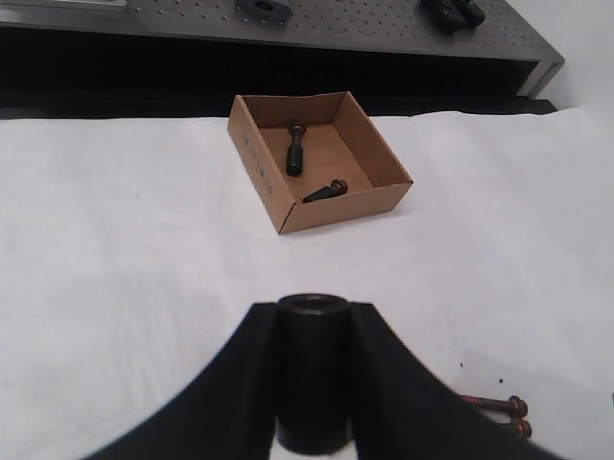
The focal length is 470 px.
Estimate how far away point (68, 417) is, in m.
0.31
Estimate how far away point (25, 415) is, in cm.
30.3
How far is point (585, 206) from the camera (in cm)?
66.6
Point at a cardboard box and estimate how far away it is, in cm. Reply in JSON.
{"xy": [256, 157], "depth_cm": 47.4}
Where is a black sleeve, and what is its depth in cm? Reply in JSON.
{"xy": [313, 384], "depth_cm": 10.6}
